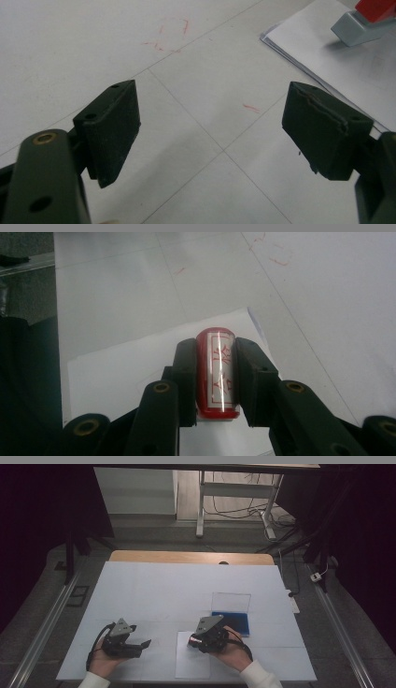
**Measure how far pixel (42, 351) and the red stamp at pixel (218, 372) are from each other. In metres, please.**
0.257 m

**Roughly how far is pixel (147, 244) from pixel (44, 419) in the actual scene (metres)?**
0.217 m

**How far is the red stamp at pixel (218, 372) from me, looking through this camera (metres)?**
0.092 m

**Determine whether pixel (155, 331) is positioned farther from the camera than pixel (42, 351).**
no

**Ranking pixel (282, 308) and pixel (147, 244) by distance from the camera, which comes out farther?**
pixel (147, 244)

